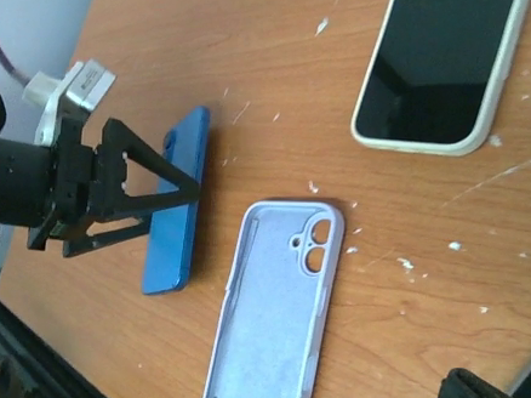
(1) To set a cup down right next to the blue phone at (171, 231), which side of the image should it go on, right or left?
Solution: Left.
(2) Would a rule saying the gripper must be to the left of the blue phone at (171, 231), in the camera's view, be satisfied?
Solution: No.
